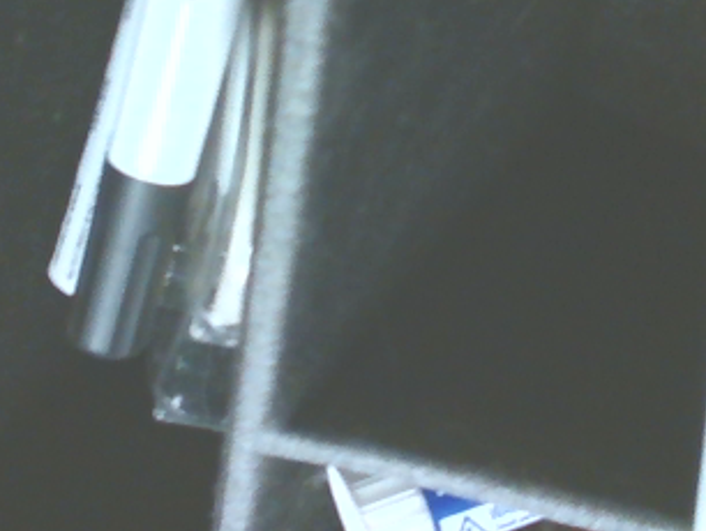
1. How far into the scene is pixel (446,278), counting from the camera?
Roughly 23.0 centimetres.
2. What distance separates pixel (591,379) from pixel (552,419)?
Roughly 1.2 centimetres.
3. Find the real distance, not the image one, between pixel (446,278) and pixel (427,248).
Roughly 0.6 centimetres.
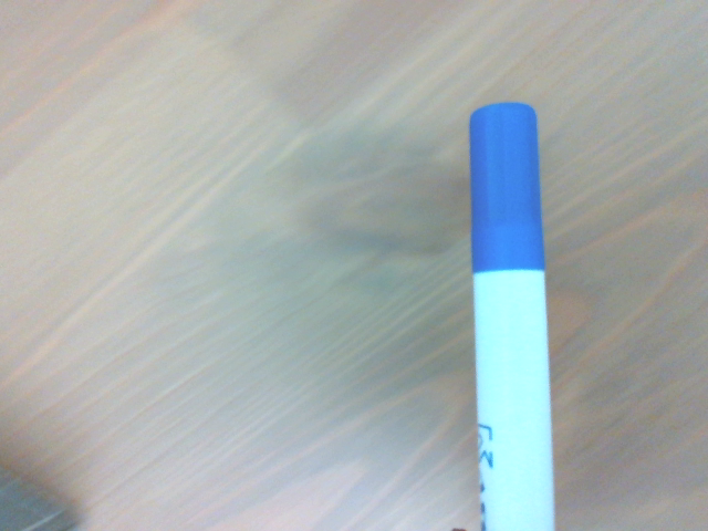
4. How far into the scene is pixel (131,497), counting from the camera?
Roughly 14.6 centimetres.
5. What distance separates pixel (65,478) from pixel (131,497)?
Roughly 1.5 centimetres.
